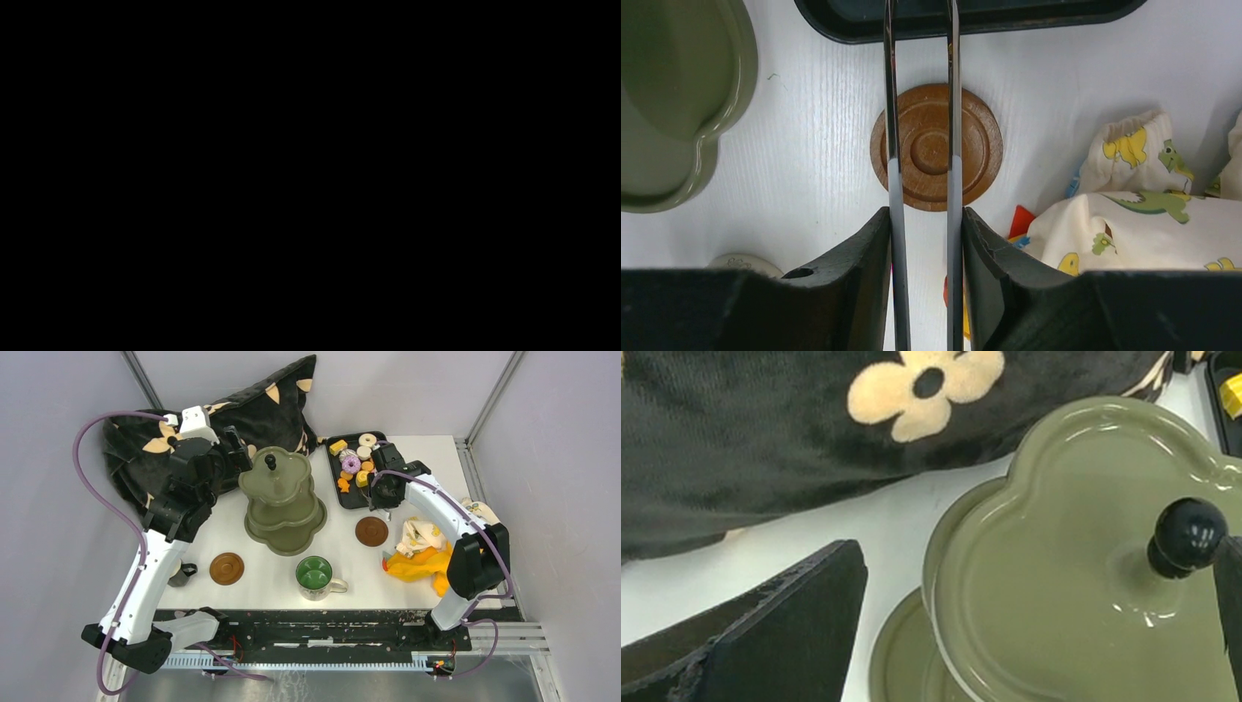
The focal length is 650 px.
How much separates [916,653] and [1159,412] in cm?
27.8

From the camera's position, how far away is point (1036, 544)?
0.316 metres

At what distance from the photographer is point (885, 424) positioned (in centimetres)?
43.6

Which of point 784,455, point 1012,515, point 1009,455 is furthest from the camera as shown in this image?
point 1009,455

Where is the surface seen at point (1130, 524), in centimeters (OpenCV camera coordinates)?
(10.1, 0.0, 32.1)

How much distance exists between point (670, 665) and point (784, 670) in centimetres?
2.5

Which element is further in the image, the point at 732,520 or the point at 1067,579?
the point at 732,520

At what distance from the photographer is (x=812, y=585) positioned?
4.83 inches

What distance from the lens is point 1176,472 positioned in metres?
0.333

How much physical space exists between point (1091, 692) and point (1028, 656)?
33 millimetres

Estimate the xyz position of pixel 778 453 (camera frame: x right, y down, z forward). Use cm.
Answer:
(-9.1, -4.6, 41.9)

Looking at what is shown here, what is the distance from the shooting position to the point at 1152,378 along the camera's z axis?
53.2 cm

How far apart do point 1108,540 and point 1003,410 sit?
0.184m

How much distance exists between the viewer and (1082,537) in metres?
0.318

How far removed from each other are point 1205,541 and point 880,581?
34.5 centimetres

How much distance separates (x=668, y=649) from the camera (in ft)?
0.309

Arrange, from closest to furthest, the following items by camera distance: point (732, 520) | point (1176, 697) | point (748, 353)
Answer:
point (1176, 697) < point (748, 353) < point (732, 520)

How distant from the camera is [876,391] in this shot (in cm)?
40.9

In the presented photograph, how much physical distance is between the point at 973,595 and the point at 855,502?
0.952ft

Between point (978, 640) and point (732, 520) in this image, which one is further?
point (732, 520)

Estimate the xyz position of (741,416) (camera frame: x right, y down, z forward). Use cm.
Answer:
(-10.5, -6.3, 38.8)

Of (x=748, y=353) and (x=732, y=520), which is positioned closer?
(x=748, y=353)

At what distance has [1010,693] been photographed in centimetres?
28.5
